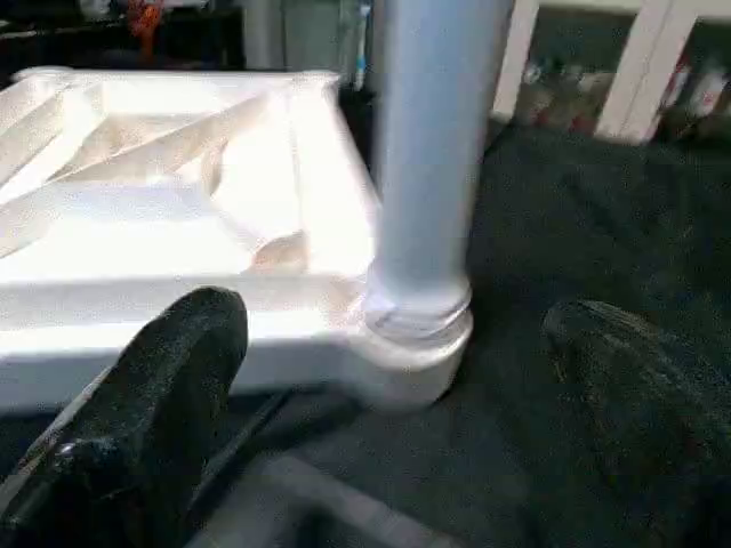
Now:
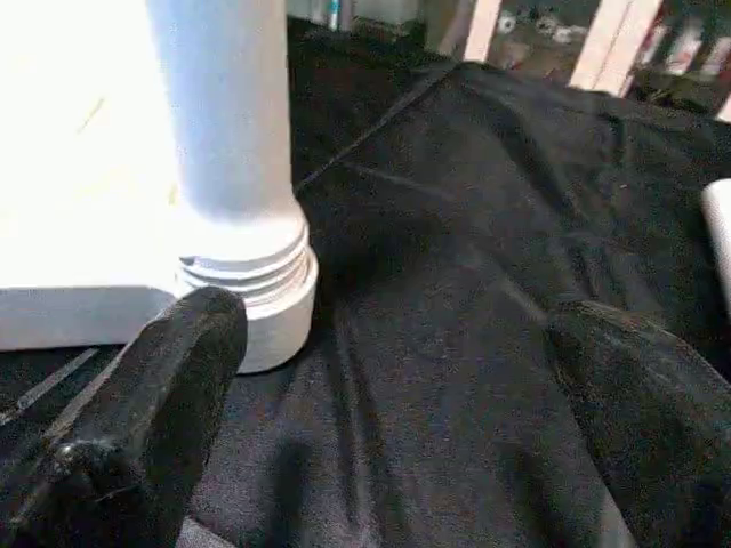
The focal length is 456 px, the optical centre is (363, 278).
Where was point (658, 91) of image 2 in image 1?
[686, 129]
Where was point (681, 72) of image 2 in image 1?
[707, 111]
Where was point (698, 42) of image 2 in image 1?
[722, 82]
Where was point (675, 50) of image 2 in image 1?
[699, 91]
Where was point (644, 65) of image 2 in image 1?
[670, 106]
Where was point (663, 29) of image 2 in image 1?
[685, 72]
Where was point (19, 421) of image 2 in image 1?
[248, 447]
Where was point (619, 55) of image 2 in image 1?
[645, 98]
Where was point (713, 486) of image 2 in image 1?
on the gripper
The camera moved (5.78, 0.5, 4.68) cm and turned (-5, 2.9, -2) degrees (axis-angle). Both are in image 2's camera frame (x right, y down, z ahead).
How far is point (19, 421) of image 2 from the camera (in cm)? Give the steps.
Match in image 1: (248, 447)
Lens distortion: small
Corrected for the turn = (248, 447) rotated by (5, -2.9, 2) degrees = (222, 401)
Parallax in x = 222 - 19 = 203 px
Pixels from centre = 222 - 363 = -141 px
Depth = (focal length × move right - pixels from centre × move ahead) / parallax = (456 × 5.78 - (-141) × 4.68) / 203 = (2635.68 - (-659.88)) / 203 = 3295.56 / 203 = 16.2 cm
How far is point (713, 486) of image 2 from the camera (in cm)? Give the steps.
Match in image 1: it moves with the camera, so can't triangulate
Estimated depth ≈ 6.0 cm
